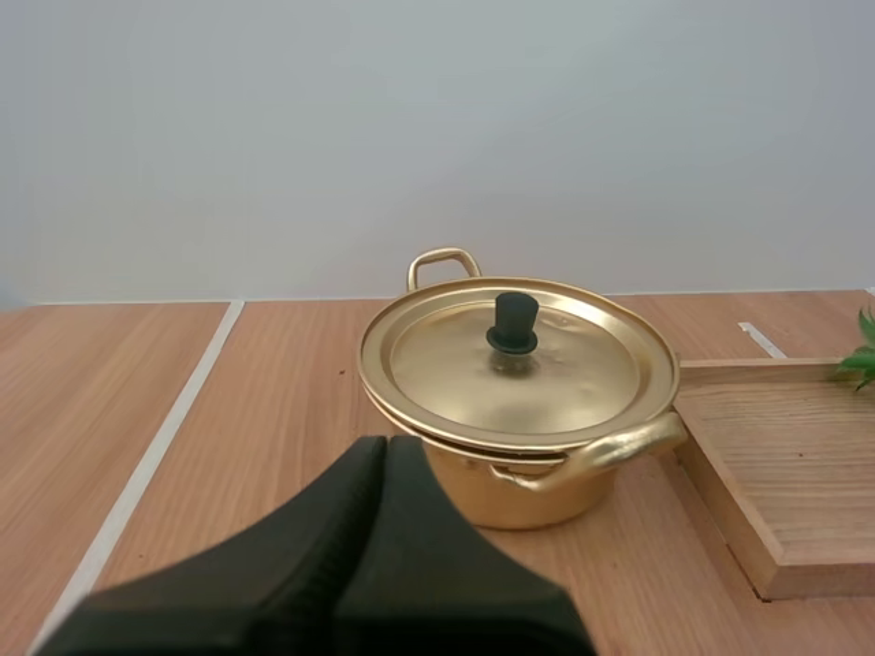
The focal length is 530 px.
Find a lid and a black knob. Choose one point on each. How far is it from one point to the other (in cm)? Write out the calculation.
Lid: at (512, 365), depth ≈ 26.9 cm
Black knob: at (512, 335), depth ≈ 27.5 cm
Difference across the image ≈ 1.5 cm
Depth difference = 27.5 - 26.9 = 0.6 cm
Straight-line distance = √(difference across the image² + depth difference²) = √(1.5² + 0.6²) = 1.6 cm
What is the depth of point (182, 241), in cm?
45.2
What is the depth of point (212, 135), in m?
0.410
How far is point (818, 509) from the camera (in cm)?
27.5
